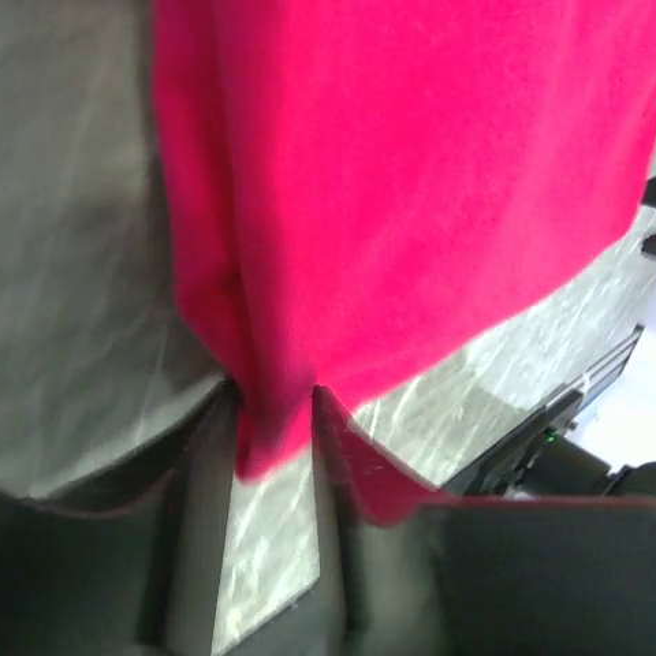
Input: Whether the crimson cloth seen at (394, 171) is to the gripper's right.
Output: yes
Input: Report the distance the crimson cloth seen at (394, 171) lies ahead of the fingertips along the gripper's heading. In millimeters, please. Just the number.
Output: 55
